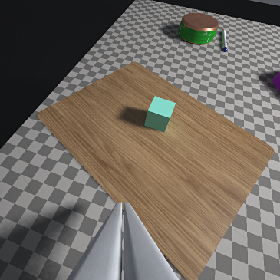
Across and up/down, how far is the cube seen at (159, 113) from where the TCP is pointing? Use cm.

Shift 4.9 centimeters right and 7.1 centimeters up.

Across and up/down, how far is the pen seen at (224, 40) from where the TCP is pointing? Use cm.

Shift 23.8 centimeters right and 21.0 centimeters up.

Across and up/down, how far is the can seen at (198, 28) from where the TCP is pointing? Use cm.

Shift 16.3 centimeters right and 22.6 centimeters up.

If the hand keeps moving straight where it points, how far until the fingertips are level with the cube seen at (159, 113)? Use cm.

About 9.4 centimeters.

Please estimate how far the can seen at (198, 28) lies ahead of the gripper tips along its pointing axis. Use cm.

The can seen at (198, 28) is 29.1 centimeters ahead.

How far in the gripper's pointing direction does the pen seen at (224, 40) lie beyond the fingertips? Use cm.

31.7 centimeters more.

